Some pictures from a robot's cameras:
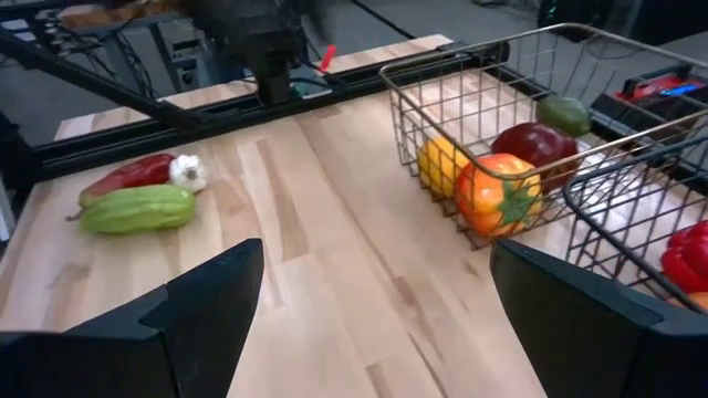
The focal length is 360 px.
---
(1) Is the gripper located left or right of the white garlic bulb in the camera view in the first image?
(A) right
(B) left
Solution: A
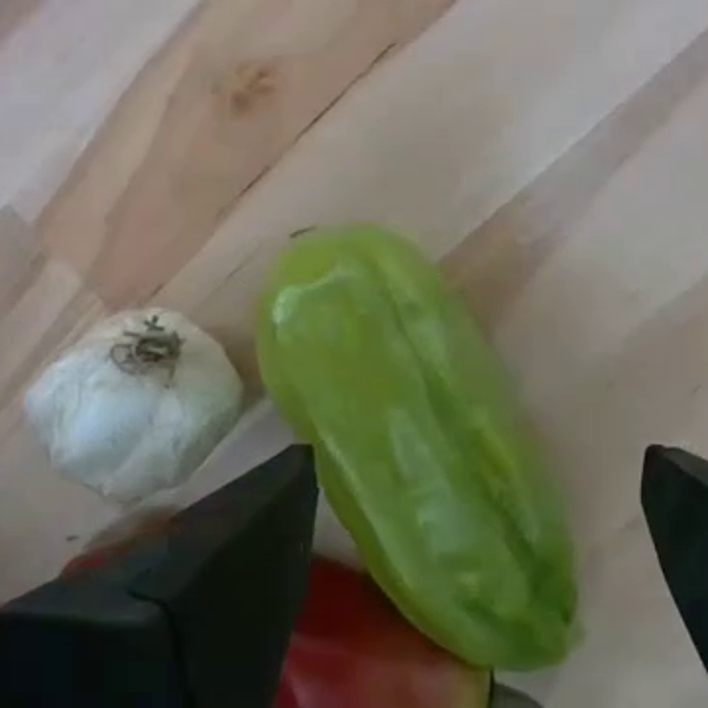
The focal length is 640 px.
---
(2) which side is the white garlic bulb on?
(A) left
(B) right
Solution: A
